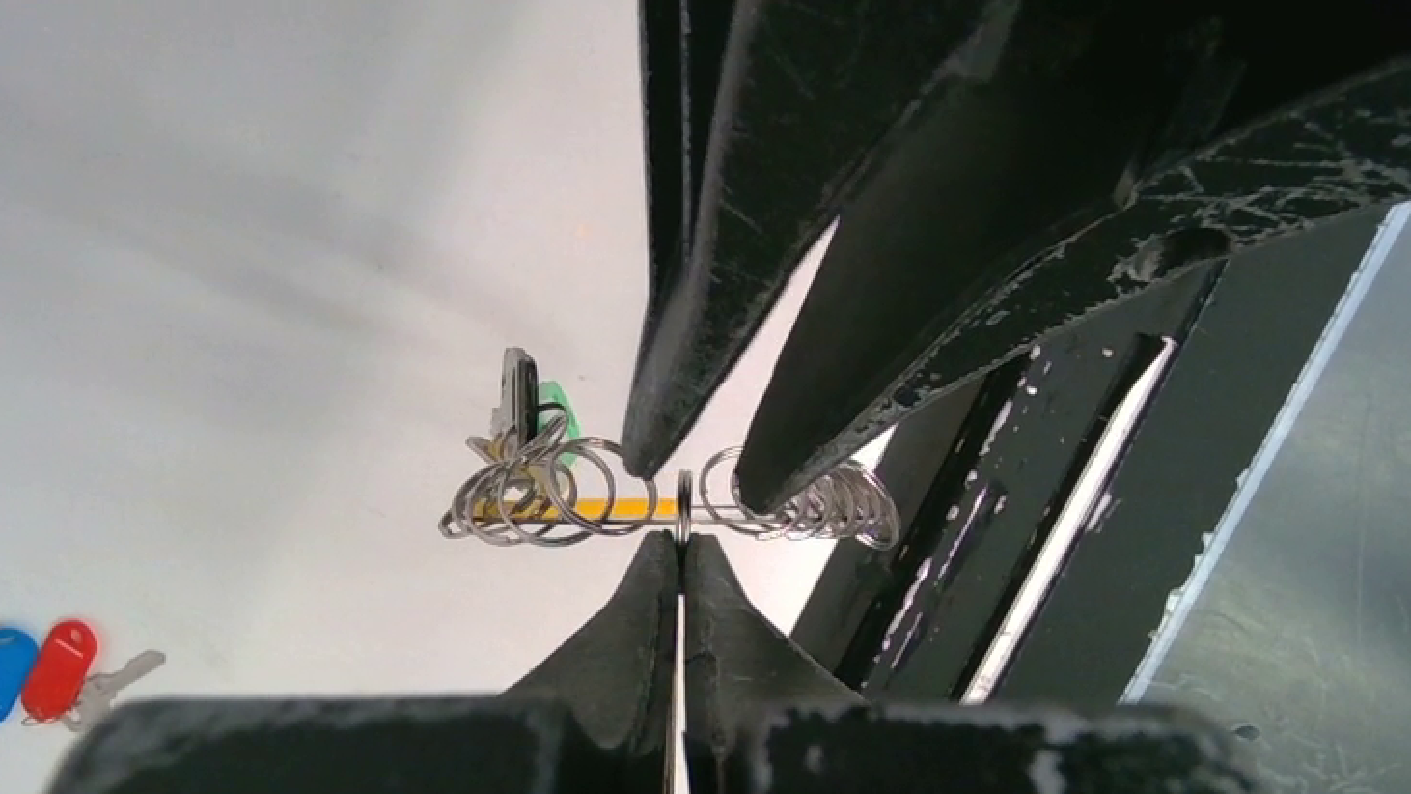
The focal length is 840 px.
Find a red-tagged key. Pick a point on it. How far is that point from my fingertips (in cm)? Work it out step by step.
Where the fingertips would meet: pixel (680, 555), depth ≈ 14.9 cm
Red-tagged key: pixel (56, 675), depth ≈ 35.6 cm
Forward = object depth - fingertip depth = 35.6 - 14.9 = 20.7 cm
Right of the fingertips ≈ -27.3 cm
Down from the fingertips ≈ 7.6 cm
Total distance = √(forward² + right² + down²) = √(20.7² + (-27.3)² + 7.6²) = 35.1 cm
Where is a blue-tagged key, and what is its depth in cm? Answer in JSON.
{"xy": [6, 655], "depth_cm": 35.3}
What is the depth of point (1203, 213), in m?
0.080
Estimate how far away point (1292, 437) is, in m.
0.382
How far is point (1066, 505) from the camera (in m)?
0.379
